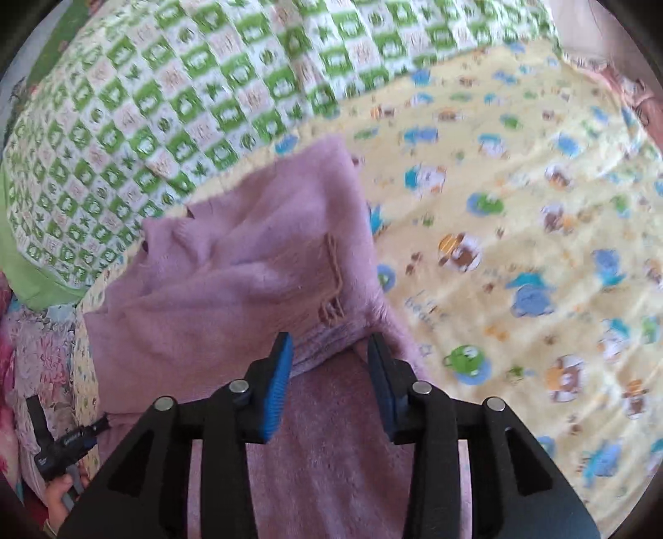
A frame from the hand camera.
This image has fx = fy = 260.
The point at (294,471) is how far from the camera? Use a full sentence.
From the lens, the point at (294,471) is about 139 millimeters away.
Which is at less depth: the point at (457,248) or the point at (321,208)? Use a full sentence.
The point at (457,248) and the point at (321,208) differ in depth, and the closer of them is the point at (457,248).
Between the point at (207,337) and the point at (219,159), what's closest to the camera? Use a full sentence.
Out of the point at (207,337) and the point at (219,159), closest to the camera is the point at (207,337).
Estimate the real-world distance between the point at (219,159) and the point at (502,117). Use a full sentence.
The segment joining the point at (219,159) and the point at (502,117) has a length of 357 millimeters.
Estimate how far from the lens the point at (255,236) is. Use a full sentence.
From the lens, the point at (255,236) is about 212 millimeters away.
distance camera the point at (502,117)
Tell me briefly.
The depth at the point at (502,117) is 178 millimeters.
